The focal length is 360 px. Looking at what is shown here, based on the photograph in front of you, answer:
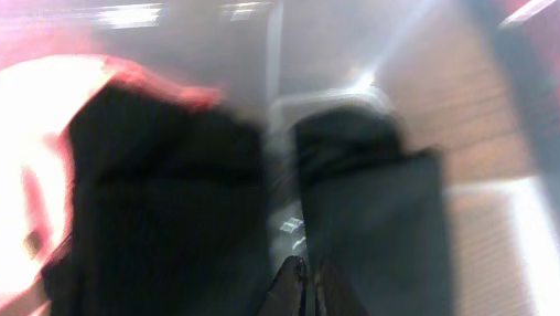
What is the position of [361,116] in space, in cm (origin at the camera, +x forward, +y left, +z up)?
(18.9, -4.4, 2.2)

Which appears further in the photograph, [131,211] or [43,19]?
[43,19]

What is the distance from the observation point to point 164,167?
155mm

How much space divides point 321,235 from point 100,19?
0.18 meters

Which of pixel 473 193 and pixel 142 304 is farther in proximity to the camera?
pixel 473 193

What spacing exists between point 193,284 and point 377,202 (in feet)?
0.30

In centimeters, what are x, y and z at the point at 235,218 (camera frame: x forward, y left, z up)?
(16.0, 1.9, -2.6)

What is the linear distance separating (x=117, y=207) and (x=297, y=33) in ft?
0.51

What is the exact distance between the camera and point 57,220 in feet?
0.50

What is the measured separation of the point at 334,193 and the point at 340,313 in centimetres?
10.9

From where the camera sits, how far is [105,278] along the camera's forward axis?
0.465ft

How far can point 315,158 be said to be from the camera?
179 millimetres

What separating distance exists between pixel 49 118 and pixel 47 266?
6.0cm

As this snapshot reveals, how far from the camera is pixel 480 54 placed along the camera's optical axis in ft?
0.83

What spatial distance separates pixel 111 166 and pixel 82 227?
2.6cm

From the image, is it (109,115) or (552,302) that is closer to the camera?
(109,115)

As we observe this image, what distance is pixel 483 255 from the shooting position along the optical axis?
221mm

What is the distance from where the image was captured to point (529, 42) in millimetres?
231

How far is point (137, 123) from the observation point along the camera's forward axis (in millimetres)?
153

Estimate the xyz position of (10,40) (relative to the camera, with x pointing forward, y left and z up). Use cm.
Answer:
(21.4, 15.6, 6.8)

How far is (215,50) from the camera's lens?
0.23 metres
